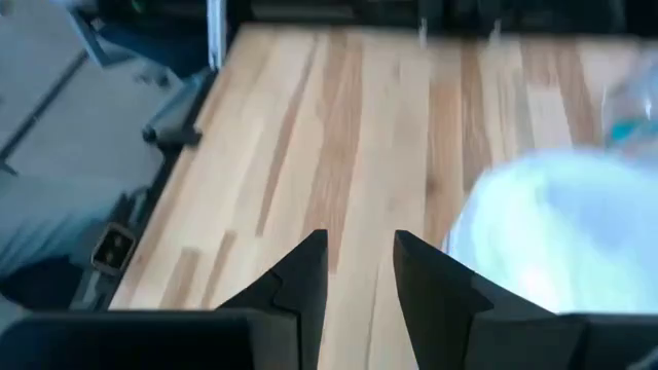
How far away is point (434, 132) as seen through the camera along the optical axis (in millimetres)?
434

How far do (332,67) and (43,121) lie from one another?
6.240ft

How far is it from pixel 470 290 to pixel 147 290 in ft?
1.230

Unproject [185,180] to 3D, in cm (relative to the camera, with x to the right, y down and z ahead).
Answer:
(-18.2, -0.7, 42.4)

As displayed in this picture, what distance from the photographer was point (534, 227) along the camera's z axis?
0.454ft

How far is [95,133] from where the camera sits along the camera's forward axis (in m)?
1.632

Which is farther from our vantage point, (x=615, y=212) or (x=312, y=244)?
(x=615, y=212)

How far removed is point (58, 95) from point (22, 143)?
330 mm

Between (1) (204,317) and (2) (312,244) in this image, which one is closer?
(1) (204,317)

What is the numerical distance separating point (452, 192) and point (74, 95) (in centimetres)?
212.4

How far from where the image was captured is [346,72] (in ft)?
1.646

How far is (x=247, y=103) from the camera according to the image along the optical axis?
0.484m

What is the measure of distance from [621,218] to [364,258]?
242mm

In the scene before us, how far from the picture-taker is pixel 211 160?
43.7cm

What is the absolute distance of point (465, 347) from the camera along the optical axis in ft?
0.198

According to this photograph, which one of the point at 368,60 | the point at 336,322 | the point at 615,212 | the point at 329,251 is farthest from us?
the point at 368,60

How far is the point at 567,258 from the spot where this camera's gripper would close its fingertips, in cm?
8.7

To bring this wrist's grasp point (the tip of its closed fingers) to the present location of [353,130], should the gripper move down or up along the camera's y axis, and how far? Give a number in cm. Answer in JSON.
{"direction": "up", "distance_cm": 9.3}

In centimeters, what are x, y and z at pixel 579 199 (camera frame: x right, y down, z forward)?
(10.8, 0.6, 14.3)

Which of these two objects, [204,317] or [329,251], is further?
[329,251]

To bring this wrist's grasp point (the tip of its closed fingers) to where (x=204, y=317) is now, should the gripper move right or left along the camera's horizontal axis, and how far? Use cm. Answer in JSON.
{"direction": "left", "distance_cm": 2.4}

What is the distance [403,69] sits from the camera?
497mm

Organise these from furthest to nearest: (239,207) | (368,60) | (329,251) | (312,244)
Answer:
(368,60) > (239,207) > (329,251) > (312,244)

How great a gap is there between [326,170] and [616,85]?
412 mm

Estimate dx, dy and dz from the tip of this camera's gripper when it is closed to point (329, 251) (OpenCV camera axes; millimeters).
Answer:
(-10, 52, 253)

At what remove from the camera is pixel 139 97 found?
172.7 cm

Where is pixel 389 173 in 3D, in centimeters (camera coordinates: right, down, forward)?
(7.3, -1.6, 40.7)
